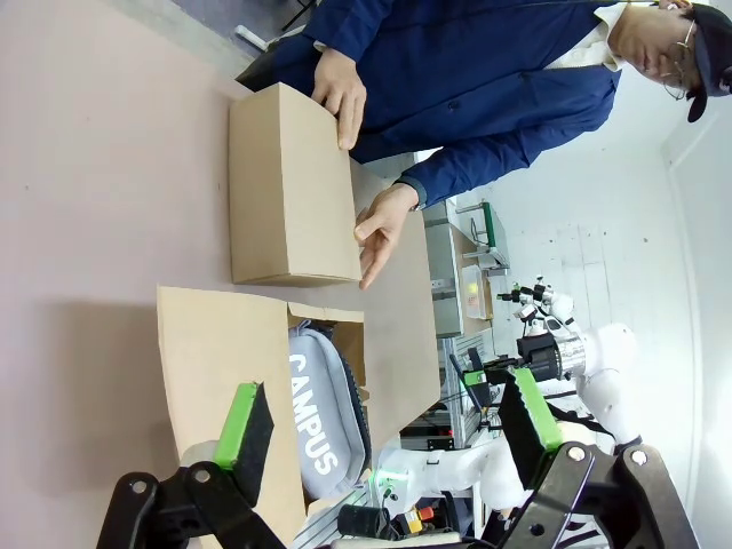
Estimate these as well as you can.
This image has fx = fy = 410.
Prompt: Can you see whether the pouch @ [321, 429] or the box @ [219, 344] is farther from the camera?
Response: the pouch

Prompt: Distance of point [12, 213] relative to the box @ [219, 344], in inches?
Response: 8.3 in

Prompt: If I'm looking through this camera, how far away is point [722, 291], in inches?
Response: 92.9 in

